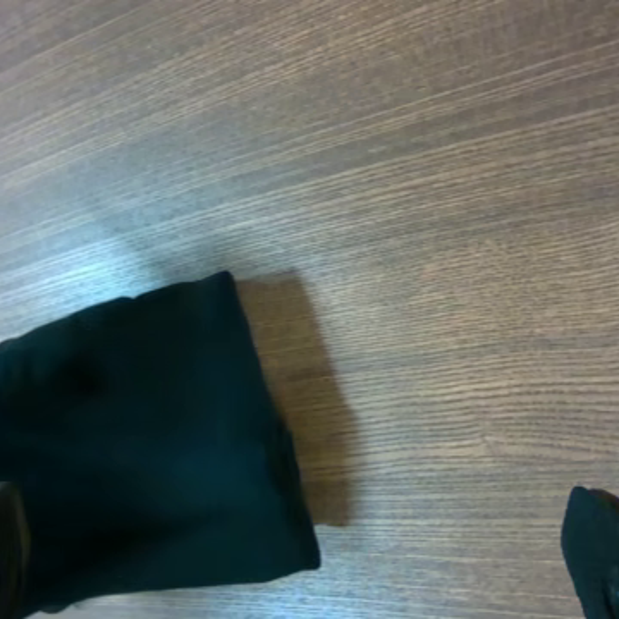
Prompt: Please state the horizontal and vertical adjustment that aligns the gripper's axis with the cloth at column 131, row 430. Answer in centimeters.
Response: left 8, down 9

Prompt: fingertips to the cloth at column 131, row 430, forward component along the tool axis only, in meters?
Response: 0.14

